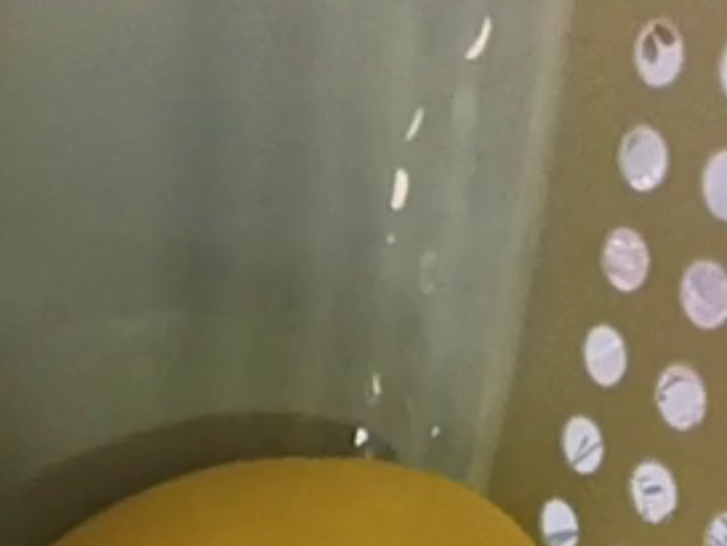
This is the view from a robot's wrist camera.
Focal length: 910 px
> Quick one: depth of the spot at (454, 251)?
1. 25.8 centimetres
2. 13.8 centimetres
2
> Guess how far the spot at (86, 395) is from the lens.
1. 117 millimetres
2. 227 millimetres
1
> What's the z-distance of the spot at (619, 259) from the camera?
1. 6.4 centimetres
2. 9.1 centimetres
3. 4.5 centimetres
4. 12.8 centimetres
4
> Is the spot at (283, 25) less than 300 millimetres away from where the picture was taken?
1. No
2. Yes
2
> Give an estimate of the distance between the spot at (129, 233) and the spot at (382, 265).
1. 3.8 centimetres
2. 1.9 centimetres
1
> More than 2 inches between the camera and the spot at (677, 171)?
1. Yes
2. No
1
